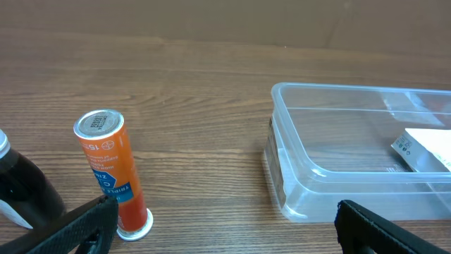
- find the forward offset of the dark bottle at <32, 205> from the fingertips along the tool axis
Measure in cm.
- 6 centimetres from the fingertips.
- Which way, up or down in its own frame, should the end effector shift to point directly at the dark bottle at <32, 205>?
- It's down in the gripper's frame.
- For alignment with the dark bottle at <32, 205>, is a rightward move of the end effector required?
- nope
